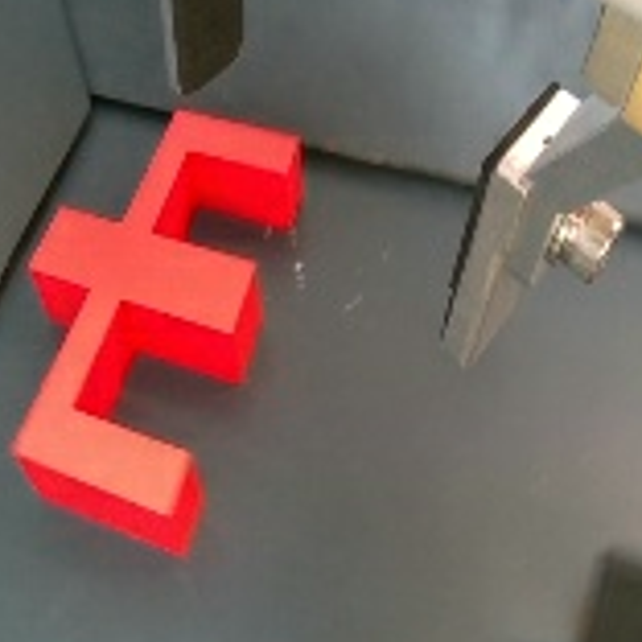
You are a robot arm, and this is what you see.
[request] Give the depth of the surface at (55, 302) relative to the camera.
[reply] Judging by eye, the surface at (55, 302) is 29.4 cm from the camera.
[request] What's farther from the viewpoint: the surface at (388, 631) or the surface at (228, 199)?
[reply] Comparing how far the surface at (388, 631) and the surface at (228, 199) are from the camera, the farther is the surface at (228, 199).
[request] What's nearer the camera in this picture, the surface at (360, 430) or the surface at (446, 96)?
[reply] Between the surface at (360, 430) and the surface at (446, 96), the lens is nearest to the surface at (360, 430).
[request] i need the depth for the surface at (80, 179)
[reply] From the lens, the surface at (80, 179) is about 34.9 cm away.
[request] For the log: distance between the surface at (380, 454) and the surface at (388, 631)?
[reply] Going straight from the surface at (380, 454) to the surface at (388, 631) covers 5.5 cm.
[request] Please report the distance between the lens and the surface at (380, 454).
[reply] The distance between the lens and the surface at (380, 454) is 27.4 cm.
